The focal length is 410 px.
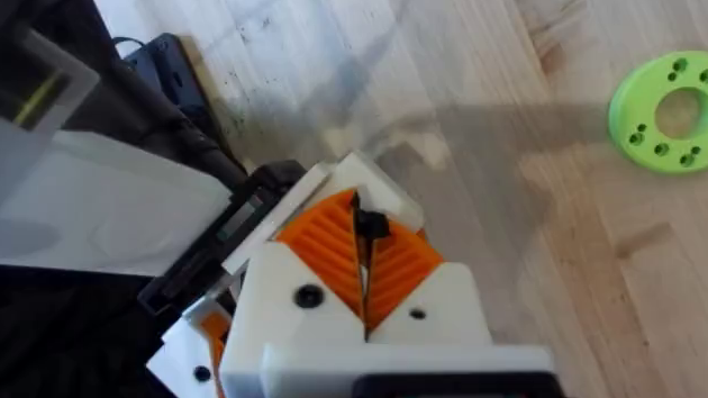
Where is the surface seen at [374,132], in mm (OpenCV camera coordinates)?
(19, -60, 370)

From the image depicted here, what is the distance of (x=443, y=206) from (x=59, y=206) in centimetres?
28.7

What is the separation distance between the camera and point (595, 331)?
14.10 inches

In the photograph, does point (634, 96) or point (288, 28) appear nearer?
point (634, 96)

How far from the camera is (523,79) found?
33.3 centimetres

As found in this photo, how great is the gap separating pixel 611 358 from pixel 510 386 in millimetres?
336

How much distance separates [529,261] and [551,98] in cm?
14.0

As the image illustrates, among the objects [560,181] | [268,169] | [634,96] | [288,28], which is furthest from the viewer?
[288,28]

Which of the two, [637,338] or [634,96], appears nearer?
[634,96]

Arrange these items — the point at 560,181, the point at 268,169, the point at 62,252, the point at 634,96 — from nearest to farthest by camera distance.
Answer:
the point at 62,252
the point at 268,169
the point at 634,96
the point at 560,181

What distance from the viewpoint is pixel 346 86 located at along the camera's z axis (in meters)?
0.368

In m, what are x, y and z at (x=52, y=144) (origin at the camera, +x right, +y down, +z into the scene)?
(-0.102, -0.019, 0.140)

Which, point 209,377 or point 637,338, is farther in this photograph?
point 637,338

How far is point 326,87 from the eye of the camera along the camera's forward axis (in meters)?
0.373

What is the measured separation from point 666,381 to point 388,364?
0.378 meters

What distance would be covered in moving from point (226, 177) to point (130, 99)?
62 mm

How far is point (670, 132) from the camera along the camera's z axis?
31.4cm

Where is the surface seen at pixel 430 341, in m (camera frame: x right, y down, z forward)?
(0.025, 0.046, 0.133)

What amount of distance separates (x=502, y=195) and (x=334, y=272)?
0.242 meters

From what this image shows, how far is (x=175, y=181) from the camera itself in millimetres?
182

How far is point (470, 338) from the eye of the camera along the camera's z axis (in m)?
0.135

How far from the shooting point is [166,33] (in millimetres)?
390

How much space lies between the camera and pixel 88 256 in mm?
174
